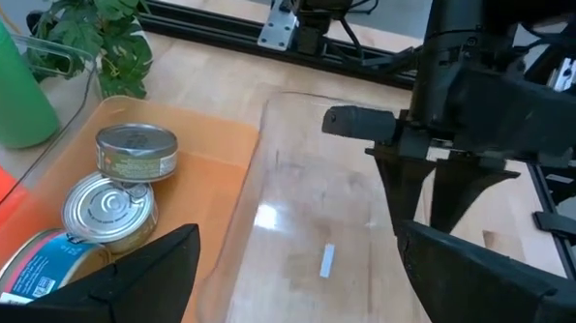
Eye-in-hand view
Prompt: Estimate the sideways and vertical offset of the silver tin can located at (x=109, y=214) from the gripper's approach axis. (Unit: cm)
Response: left: 16.9 / down: 8.5

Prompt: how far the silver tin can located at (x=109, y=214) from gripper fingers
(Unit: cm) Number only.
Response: 26.3

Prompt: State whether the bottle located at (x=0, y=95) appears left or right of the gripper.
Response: left

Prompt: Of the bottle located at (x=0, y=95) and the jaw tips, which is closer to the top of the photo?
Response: the bottle located at (x=0, y=95)

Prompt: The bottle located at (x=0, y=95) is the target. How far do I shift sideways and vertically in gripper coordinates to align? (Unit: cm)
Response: left: 28.2 / up: 2.7

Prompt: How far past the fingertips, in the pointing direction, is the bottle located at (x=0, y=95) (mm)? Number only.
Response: 226

